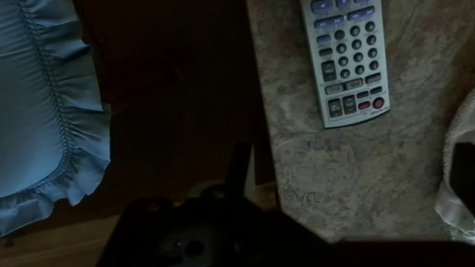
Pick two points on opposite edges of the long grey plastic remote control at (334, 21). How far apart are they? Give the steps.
True span ≈ 5.0 cm
Edge pixels: (304, 27), (382, 12)
Apparent span = sqrt((382 - 304)^2 + (27 - 12)^2) = 79 px
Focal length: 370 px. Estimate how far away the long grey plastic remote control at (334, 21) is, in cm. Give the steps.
Distance from the camera = focal length * true span / apparent span = 370 * 5.0 / 79 = 23.4 cm
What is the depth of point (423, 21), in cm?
25.6
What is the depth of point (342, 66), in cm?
23.8
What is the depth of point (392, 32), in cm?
25.5
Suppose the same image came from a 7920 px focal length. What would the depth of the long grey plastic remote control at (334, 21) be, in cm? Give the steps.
Distance from the camera = focal length * true span / apparent span = 7920 * 5.0 / 79 = 501.3 cm
